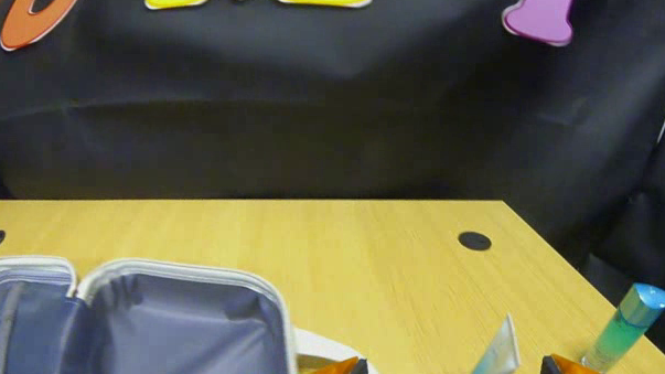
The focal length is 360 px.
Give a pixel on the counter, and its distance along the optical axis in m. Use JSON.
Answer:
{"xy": [379, 256], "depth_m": 0.458}

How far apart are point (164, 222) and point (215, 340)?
0.28m

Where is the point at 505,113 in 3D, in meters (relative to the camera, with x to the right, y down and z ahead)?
(0.288, -0.153, 0.545)

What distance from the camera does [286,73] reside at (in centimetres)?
49.0

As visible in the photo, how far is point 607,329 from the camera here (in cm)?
22.4

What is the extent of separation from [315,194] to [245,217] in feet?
0.42

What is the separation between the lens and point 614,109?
0.51 m

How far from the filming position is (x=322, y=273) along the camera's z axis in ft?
1.39

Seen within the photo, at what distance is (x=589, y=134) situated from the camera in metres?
0.55

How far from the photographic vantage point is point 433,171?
0.59 m

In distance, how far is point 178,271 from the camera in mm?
309

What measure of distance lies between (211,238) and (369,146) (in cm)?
28.9

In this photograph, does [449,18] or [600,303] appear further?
[449,18]

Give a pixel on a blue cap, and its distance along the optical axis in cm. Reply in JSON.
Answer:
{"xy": [629, 327], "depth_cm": 19.7}

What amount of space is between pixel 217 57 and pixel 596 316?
660 millimetres

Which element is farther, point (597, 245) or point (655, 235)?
point (597, 245)

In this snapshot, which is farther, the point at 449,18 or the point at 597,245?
the point at 597,245

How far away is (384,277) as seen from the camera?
0.42 meters

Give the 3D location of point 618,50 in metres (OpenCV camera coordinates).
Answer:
(0.508, -0.330, 0.469)
